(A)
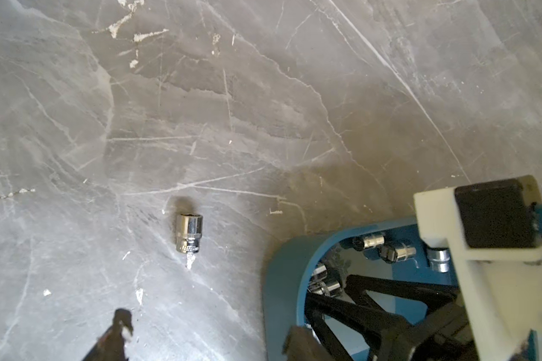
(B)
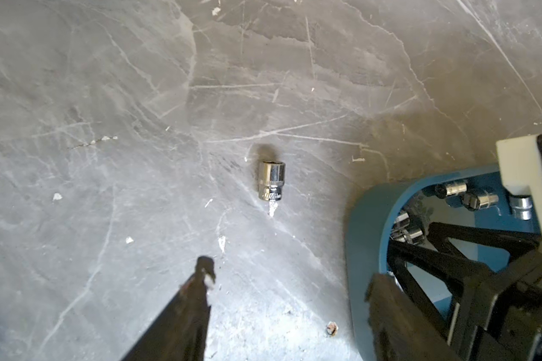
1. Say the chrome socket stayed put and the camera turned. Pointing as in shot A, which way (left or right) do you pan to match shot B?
left
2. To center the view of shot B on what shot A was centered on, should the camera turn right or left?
right
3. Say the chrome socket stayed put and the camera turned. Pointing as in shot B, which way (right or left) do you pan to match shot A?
right
